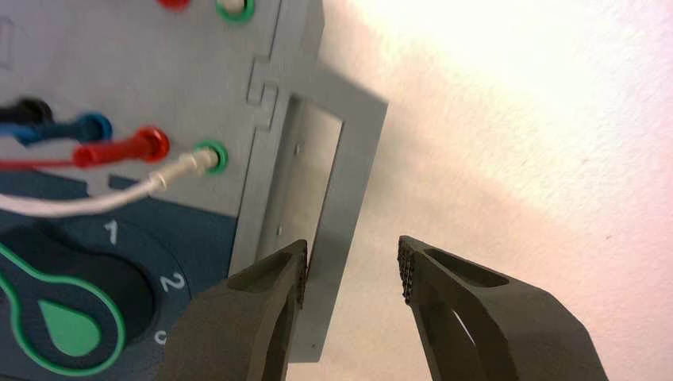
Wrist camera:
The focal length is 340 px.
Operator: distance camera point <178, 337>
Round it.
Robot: approximately 7 cm
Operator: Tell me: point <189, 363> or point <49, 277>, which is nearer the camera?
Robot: point <189, 363>
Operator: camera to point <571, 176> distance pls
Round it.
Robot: approximately 22 cm
